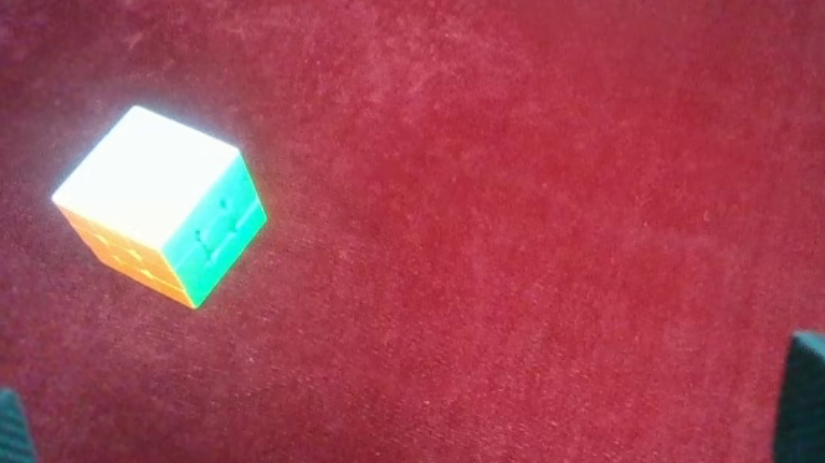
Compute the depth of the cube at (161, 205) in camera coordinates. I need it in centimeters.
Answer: I'd say 37.5 centimeters.
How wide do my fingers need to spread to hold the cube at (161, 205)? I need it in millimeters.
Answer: About 78 millimeters, judging by the image.
